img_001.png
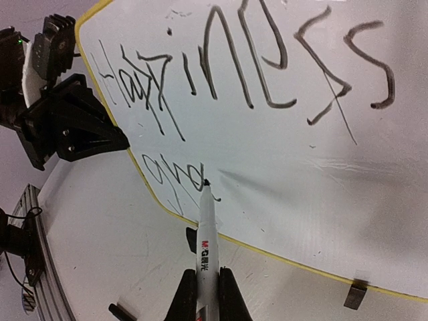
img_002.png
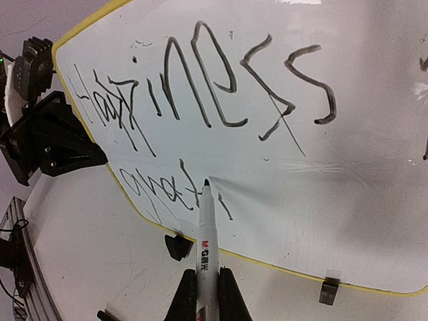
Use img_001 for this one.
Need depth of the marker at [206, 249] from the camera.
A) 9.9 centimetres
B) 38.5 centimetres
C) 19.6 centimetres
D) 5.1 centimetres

A) 9.9 centimetres

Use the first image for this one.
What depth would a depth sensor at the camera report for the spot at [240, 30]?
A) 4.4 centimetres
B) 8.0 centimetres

B) 8.0 centimetres

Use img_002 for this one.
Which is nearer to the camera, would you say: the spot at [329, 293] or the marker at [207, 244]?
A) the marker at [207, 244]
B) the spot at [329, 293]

A) the marker at [207, 244]

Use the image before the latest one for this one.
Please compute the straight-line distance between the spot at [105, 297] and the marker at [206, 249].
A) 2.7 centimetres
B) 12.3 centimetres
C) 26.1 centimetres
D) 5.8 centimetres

C) 26.1 centimetres

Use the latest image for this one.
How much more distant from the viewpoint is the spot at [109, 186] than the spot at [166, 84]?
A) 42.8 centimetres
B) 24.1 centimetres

B) 24.1 centimetres

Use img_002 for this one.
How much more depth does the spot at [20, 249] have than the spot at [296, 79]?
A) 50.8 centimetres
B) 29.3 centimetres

B) 29.3 centimetres

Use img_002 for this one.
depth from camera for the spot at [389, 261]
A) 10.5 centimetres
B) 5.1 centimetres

A) 10.5 centimetres

